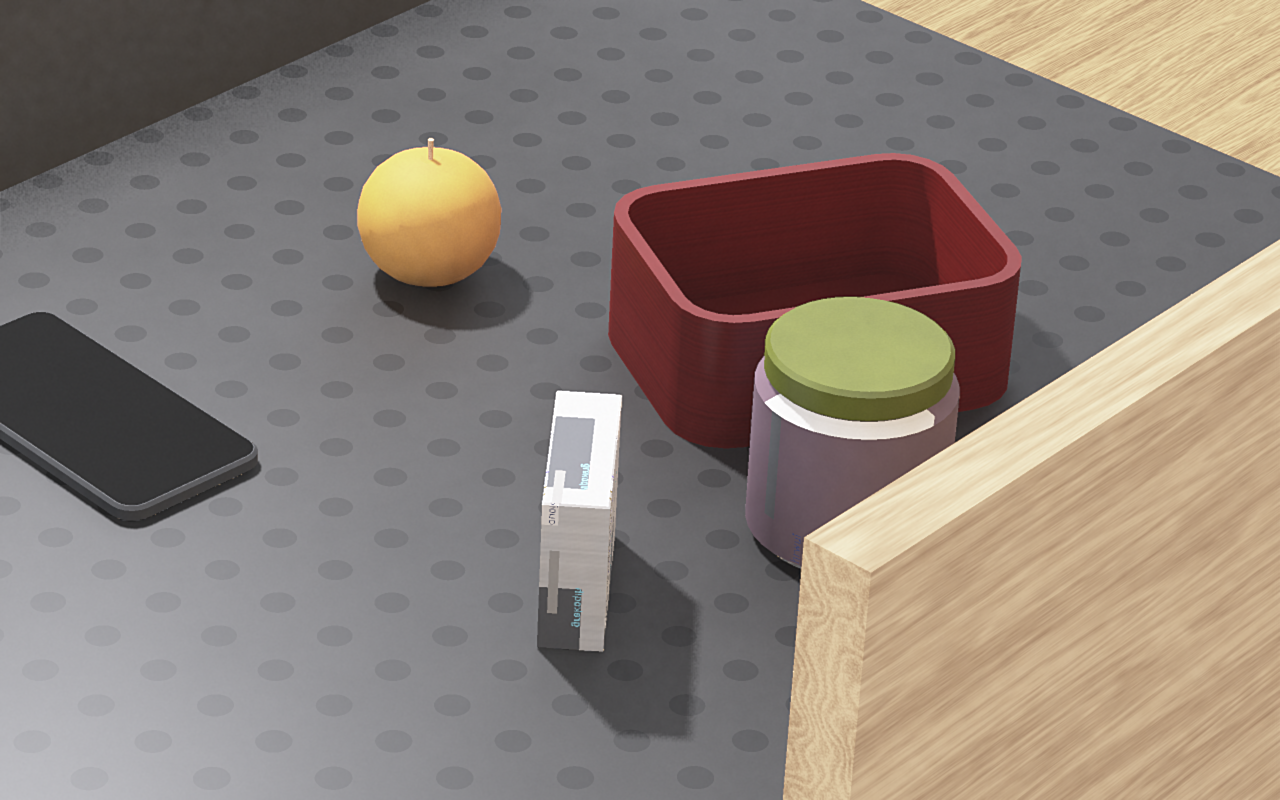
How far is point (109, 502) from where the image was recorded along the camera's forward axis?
1.69 meters

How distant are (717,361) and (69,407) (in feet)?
0.95

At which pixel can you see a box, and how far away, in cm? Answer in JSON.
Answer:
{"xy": [578, 521], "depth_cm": 159.0}

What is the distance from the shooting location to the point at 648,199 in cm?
182.0

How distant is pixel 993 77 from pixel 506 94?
0.26 meters

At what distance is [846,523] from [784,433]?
0.72 m

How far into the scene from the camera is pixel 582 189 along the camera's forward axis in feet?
6.41

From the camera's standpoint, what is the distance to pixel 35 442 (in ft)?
5.66

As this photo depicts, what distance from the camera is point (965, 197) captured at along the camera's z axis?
182.9 cm

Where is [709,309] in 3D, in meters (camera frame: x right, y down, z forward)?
(0.033, -0.043, 1.855)

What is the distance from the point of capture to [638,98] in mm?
2037

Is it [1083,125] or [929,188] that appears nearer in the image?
[929,188]

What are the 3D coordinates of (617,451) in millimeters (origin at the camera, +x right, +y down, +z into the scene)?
(-9, 22, 1647)

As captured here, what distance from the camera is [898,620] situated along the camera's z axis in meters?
0.93

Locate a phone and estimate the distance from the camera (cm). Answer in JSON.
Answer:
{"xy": [108, 422], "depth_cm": 174.0}

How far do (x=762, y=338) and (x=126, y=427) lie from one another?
11.15 inches

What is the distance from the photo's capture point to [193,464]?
5.625ft

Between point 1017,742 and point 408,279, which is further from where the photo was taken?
point 408,279

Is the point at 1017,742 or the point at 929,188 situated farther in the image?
the point at 929,188
